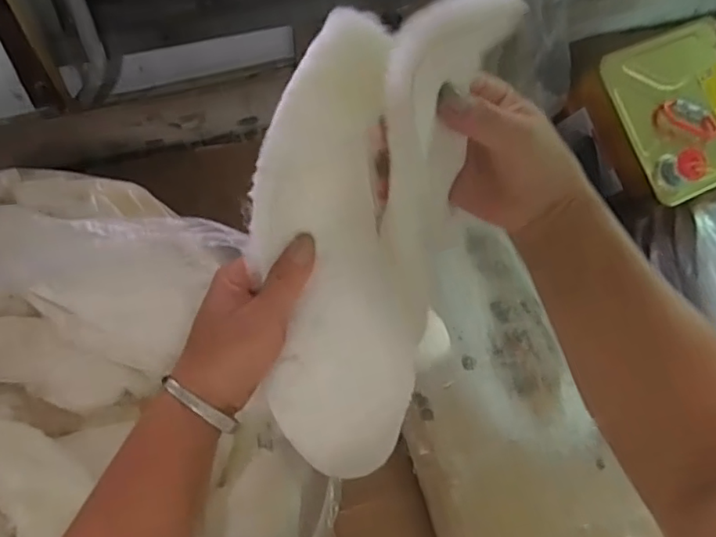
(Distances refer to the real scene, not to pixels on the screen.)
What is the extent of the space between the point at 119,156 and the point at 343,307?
1.966 feet

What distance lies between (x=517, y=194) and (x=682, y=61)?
0.685 metres

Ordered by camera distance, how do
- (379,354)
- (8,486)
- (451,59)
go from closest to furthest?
(451,59)
(379,354)
(8,486)

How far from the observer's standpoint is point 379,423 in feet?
1.204

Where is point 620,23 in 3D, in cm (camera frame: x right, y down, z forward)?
(48.0, -45.1, 109.1)

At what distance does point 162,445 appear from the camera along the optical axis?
32.0cm

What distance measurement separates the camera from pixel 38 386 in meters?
0.533

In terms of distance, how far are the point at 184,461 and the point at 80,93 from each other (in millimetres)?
617

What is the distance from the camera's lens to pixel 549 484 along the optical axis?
2.114 ft

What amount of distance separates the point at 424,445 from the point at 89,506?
0.401 m

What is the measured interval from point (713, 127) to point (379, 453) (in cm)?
78.5

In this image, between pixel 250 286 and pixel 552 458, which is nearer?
pixel 250 286

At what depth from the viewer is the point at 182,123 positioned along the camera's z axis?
782 mm

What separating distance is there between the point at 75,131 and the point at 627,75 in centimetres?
77.3

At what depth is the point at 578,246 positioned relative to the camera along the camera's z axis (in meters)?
0.367

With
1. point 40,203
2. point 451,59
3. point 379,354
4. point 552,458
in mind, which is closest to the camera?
point 451,59

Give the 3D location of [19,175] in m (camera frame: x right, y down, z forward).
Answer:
(-0.358, -0.098, 0.597)

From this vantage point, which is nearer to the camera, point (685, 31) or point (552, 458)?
point (552, 458)

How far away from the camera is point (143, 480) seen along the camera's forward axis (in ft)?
1.044

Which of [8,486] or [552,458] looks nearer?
[8,486]

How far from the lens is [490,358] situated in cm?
70.3

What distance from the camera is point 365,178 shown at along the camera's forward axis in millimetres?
337

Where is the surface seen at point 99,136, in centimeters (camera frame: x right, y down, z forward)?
(-35.7, -18.1, 78.6)
